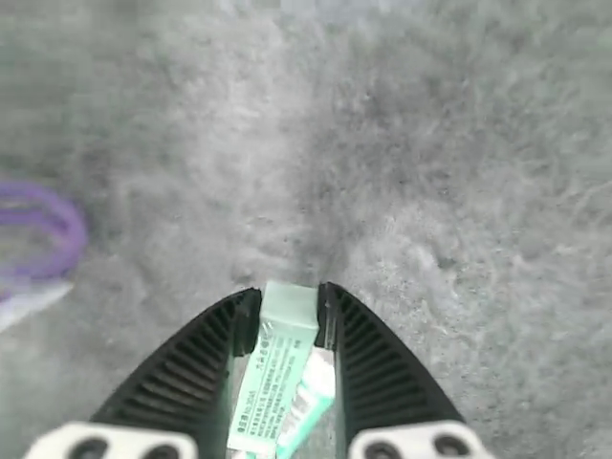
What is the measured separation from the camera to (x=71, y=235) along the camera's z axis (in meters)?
0.163

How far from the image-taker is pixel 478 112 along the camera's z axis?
0.139 m

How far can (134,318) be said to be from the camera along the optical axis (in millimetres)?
175

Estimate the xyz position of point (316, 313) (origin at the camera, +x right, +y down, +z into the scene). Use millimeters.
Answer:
(0, 24, 126)

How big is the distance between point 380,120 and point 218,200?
0.063 meters

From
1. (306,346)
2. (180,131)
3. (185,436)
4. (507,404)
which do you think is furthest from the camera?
(507,404)

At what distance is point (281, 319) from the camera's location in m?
0.122

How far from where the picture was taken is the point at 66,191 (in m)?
0.157

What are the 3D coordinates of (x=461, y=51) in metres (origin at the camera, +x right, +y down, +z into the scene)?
(0.045, -0.055, 0.133)

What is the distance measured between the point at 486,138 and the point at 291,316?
8.6 centimetres

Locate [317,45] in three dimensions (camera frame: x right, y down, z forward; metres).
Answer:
(0.001, -0.057, 0.134)

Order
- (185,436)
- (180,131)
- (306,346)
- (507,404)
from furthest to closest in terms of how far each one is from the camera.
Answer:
(507,404) → (180,131) → (306,346) → (185,436)

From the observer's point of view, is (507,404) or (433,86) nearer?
(433,86)

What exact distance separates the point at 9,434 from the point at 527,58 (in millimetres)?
267

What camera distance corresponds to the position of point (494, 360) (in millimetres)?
173

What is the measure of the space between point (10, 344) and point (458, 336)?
0.186 m

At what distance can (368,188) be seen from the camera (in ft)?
0.493

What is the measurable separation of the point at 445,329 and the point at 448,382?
2.6 cm

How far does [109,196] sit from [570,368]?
18.9 cm

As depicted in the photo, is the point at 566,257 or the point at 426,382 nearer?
the point at 426,382

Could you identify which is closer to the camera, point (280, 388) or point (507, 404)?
point (280, 388)

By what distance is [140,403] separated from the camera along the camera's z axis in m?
0.081

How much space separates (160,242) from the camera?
162mm
